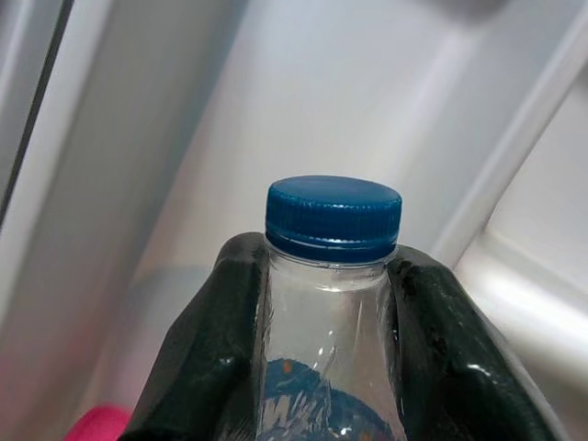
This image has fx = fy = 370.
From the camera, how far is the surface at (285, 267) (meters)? around 0.082 m
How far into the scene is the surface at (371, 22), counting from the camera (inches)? around 5.6 in
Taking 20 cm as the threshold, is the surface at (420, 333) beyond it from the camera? no
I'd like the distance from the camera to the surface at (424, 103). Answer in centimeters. around 15.1 cm
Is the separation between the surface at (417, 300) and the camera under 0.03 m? no
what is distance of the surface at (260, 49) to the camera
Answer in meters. around 0.144 m
